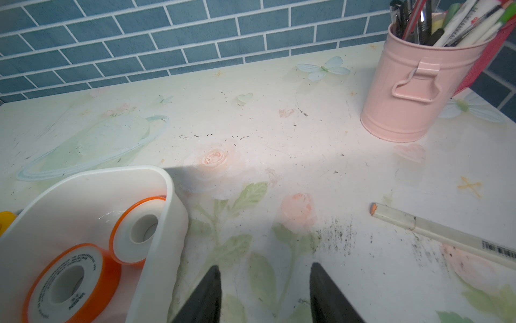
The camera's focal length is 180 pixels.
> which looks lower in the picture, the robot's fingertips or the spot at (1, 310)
the spot at (1, 310)
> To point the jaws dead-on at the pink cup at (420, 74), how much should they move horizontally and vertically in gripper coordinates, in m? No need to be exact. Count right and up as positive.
+0.17, +0.08
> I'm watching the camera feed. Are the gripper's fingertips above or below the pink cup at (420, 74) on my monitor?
below
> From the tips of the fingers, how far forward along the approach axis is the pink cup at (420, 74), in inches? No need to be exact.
6
